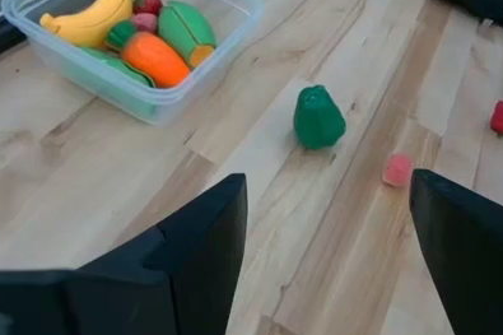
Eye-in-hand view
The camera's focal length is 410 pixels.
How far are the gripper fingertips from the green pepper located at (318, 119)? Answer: 26.0 cm
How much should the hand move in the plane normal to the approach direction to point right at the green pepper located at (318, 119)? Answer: right by 1.6 cm, down by 7.1 cm
